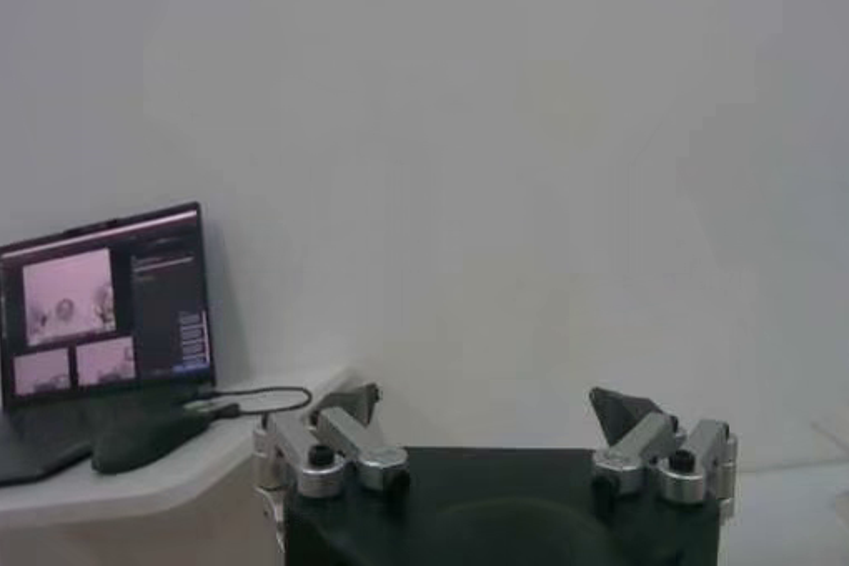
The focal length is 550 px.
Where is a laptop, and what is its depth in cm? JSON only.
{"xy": [102, 285], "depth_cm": 77.7}
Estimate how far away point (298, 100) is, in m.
0.734
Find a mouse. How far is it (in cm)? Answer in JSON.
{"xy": [135, 441], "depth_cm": 47.2}
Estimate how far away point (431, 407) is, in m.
0.720
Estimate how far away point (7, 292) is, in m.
0.815
